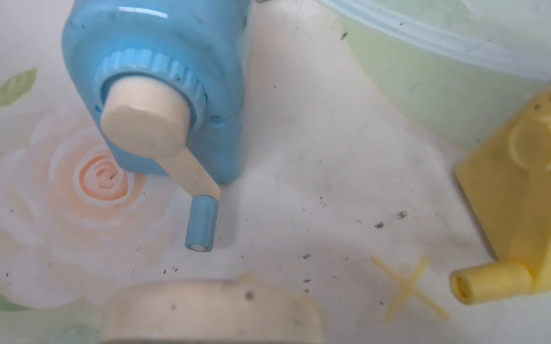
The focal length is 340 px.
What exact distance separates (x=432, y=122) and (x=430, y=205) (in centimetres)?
4.4

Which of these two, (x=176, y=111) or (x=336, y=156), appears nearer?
(x=176, y=111)

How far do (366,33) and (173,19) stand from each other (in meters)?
0.154

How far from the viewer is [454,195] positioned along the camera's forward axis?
17.3 centimetres

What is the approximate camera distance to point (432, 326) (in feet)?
0.474

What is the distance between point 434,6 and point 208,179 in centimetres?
18.3

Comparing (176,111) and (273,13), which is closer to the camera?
(176,111)

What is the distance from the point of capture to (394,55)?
0.691ft

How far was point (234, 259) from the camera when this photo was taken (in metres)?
0.145

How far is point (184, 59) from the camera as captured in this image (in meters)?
0.094

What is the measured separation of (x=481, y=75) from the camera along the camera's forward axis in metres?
0.210

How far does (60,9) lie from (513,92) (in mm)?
266

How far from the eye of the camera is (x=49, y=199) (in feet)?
0.480

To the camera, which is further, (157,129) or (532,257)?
(532,257)

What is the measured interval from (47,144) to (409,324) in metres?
0.184

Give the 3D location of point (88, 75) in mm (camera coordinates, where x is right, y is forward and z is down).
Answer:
(-58, 99, -28)

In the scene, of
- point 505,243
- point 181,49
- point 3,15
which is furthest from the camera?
point 3,15

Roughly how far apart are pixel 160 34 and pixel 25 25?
0.173 meters

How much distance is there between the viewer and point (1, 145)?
0.156m

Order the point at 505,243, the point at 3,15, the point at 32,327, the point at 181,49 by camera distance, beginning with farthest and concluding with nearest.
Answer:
the point at 3,15, the point at 505,243, the point at 32,327, the point at 181,49

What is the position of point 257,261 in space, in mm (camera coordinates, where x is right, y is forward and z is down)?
(-9, 146, 37)

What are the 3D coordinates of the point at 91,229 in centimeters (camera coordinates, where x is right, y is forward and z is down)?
(-8.4, 14.3, 2.4)

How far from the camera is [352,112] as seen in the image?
0.189 metres
